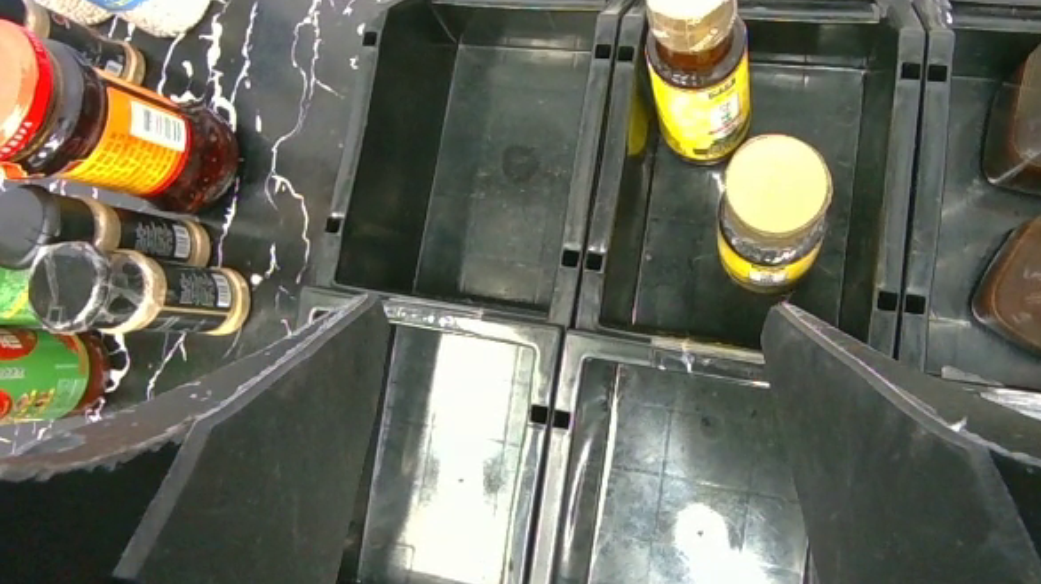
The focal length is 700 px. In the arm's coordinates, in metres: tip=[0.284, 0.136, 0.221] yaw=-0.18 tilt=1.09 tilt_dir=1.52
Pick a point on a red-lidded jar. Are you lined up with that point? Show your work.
Red-lidded jar: pixel (73, 125)
Going straight down, the gripper lands at: (649, 343)
Error right in the picture ~ -0.253 m
Error up in the picture ~ 0.099 m
Picture right, in the arm's axes = (cos(yaw), sin(yaw)) = (cos(-0.18), sin(-0.18)) = (0.984, -0.179)
Picture up, in the arm's axes = (-sin(yaw), cos(yaw)) = (0.179, 0.984)
Move = error right * picture right + error up * picture up = -0.253 * (0.984, -0.179) + 0.099 * (0.179, 0.984) = (-0.231, 0.143) m
Target = tip + move = (0.284, 0.136) + (-0.231, 0.143) = (0.053, 0.279) m
Distance to move = sqrt((-0.231)**2 + 0.143**2) = 0.272 m
Lined up (within 0.02 m)? 0.272 >= 0.02, so no
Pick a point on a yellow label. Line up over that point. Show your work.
Yellow label: pixel (700, 119)
Going straight down, the gripper lands at: (649, 343)
Error right in the picture ~ 0.022 m
Error up in the picture ~ 0.090 m
Picture right, in the arm's axes = (cos(yaw), sin(yaw)) = (cos(-0.18), sin(-0.18)) = (0.984, -0.179)
Picture up, in the arm's axes = (-sin(yaw), cos(yaw)) = (0.179, 0.984)
Move = error right * picture right + error up * picture up = 0.022 * (0.984, -0.179) + 0.090 * (0.179, 0.984) = (0.038, 0.085) m
Target = tip + move = (0.284, 0.136) + (0.038, 0.085) = (0.322, 0.221) m
Distance to move = sqrt(0.038**2 + 0.085**2) = 0.093 m
Lined up before moving (within 0.02 m)? 0.093 >= 0.02, so no
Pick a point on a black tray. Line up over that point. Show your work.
Black tray: pixel (468, 169)
Going straight down, the gripper lands at: (649, 343)
Error right in the picture ~ -0.109 m
Error up in the picture ~ 0.099 m
Picture right, in the arm's axes = (cos(yaw), sin(yaw)) = (cos(-0.18), sin(-0.18)) = (0.984, -0.179)
Picture up, in the arm's axes = (-sin(yaw), cos(yaw)) = (0.179, 0.984)
Move = error right * picture right + error up * picture up = -0.109 * (0.984, -0.179) + 0.099 * (0.179, 0.984) = (-0.090, 0.117) m
Target = tip + move = (0.284, 0.136) + (-0.090, 0.117) = (0.194, 0.253) m
Distance to move = sqrt((-0.090)**2 + 0.117**2) = 0.148 m
Lined up before moving (within 0.02 m)? 0.148 >= 0.02, so no
